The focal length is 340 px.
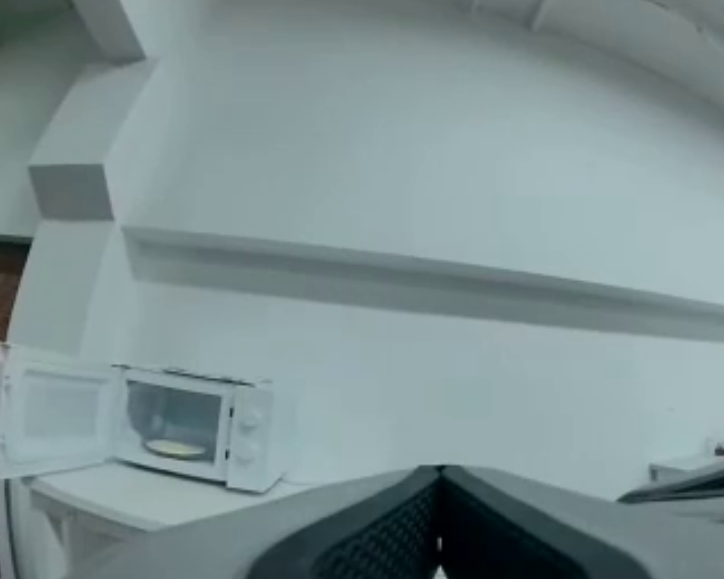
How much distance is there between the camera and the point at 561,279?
1.153 metres

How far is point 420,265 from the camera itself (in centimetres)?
122.7

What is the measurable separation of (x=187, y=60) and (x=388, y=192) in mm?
1193

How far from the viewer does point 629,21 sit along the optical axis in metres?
1.359

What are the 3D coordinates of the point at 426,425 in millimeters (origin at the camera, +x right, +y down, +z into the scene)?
(215, 480, 1144)

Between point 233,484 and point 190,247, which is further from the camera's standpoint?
point 190,247

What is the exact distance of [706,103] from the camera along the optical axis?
1.550 meters

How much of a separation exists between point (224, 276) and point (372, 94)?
0.952 meters

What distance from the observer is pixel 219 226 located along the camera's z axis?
1.191 meters

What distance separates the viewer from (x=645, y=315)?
1246 mm

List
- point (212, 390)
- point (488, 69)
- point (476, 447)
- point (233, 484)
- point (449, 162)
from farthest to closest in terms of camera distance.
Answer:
point (488, 69) → point (449, 162) → point (476, 447) → point (212, 390) → point (233, 484)

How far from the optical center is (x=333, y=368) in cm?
121.0

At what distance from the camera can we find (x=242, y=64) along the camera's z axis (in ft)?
4.714

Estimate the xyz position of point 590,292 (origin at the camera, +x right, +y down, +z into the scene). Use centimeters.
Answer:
(95.3, 0.9, 123.2)

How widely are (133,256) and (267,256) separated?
1.766 ft

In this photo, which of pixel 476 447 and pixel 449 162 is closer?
pixel 476 447

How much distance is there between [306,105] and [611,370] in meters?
1.701

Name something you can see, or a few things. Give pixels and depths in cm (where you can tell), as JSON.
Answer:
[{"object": "white table", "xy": [108, 498]}, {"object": "white microwave", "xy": [190, 420], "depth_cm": 107.9}]
